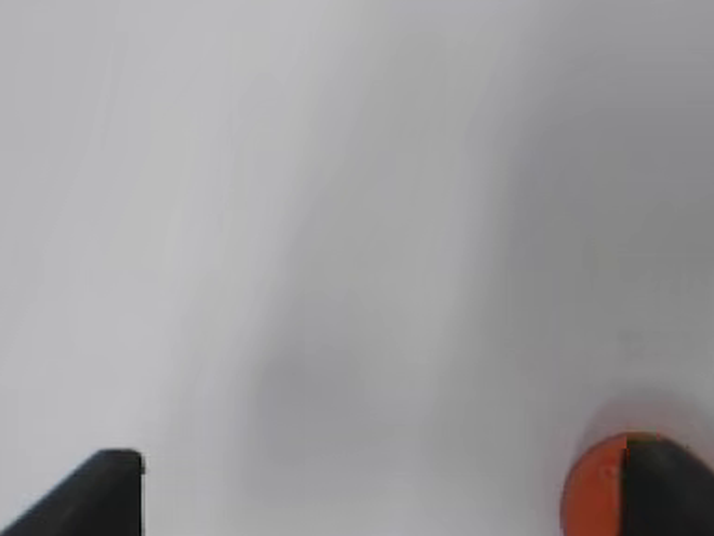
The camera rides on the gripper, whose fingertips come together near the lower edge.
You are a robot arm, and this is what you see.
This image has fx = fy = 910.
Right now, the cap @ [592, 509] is 5.9 centimetres from the gripper tips.
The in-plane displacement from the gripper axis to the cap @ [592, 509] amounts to 3.8 centimetres to the right and 2.6 centimetres down.
